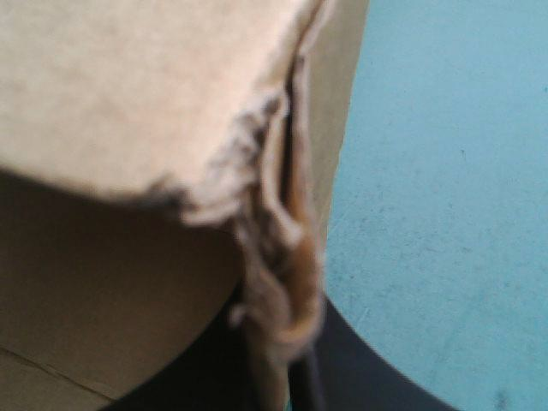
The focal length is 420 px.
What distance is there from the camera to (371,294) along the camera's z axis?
0.229m

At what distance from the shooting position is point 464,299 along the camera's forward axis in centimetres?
22.7

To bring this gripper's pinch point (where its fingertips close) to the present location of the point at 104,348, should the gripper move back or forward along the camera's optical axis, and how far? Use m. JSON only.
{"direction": "forward", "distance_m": 0.092}

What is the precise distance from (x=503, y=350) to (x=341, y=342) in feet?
0.574

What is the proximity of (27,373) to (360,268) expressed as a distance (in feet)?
0.588

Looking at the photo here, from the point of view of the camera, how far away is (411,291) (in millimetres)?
230

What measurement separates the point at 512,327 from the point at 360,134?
142 millimetres

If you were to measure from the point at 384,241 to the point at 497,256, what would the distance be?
0.062 m

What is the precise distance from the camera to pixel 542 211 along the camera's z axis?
0.827 ft

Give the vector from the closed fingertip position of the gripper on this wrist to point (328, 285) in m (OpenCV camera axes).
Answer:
(0.029, 0.023, 0.110)

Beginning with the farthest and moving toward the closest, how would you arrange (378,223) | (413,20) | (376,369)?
(413,20)
(378,223)
(376,369)

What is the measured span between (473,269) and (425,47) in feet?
0.584

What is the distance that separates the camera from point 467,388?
0.204m

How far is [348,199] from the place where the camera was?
0.854 ft

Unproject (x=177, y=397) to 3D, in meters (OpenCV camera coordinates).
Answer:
(-0.014, 0.031, 0.061)

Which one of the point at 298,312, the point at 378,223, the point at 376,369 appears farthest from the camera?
the point at 378,223

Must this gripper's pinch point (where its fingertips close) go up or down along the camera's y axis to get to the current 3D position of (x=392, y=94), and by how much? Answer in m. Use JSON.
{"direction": "up", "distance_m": 0.097}

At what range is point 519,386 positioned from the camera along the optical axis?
20.4 cm

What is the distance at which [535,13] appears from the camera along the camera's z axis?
1.126 ft

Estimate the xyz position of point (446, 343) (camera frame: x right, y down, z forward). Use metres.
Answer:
(0.088, 0.080, 0.215)

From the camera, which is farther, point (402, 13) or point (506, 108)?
point (402, 13)

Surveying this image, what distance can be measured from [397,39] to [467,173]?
127mm

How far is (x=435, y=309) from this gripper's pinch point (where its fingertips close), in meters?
0.136

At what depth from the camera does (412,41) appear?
331mm

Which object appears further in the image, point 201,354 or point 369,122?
point 369,122

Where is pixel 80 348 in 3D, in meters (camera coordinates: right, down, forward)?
(-0.097, 0.082, 0.215)

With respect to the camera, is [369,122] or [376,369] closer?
[376,369]
